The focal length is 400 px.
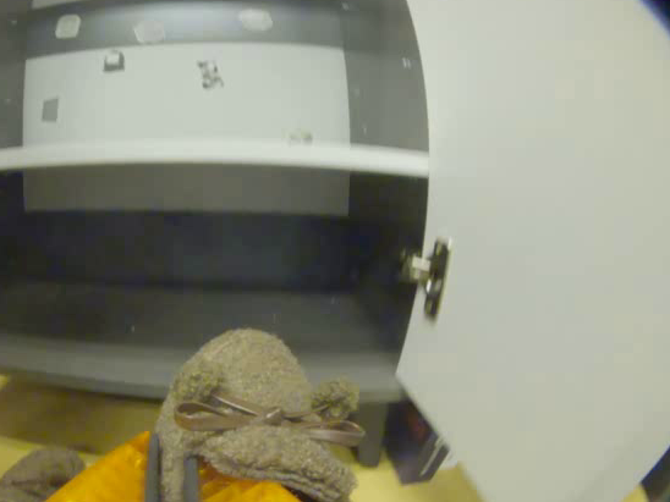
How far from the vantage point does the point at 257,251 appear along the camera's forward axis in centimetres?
52.4

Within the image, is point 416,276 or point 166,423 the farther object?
point 416,276

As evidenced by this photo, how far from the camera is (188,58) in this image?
47.7 centimetres

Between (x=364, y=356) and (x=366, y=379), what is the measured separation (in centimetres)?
4.2

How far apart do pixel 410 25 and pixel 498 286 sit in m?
0.260

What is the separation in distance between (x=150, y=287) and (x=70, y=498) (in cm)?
42.2

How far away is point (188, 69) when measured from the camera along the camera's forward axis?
480 millimetres

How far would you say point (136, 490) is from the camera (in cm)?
8.2

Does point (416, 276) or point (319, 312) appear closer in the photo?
point (416, 276)

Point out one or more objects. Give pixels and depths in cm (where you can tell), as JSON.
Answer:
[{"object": "grey-and-white shoe cabinet", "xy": [177, 156], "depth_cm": 24.1}, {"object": "thin brown bow", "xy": [252, 412]}]

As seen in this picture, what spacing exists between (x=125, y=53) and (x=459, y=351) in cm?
57.9

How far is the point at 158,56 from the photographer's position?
1.521 feet

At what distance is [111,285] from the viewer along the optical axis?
43.9 cm

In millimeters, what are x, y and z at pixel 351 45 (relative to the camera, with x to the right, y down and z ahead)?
(56, -324, 496)

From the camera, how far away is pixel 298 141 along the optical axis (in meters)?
0.543

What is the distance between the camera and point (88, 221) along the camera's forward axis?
45.7 cm

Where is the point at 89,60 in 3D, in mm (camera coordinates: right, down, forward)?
(-321, -336, 433)

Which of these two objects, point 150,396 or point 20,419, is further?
point 20,419
